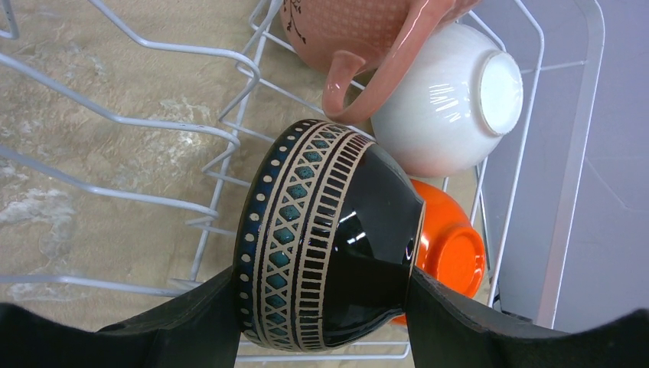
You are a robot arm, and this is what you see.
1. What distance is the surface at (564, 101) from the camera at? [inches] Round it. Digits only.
13
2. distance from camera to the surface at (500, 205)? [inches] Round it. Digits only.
16
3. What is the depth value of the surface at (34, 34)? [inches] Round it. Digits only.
6
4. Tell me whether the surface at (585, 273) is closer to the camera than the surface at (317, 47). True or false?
False.
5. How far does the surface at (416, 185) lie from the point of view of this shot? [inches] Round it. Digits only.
9
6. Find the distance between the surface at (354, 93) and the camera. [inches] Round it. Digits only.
10
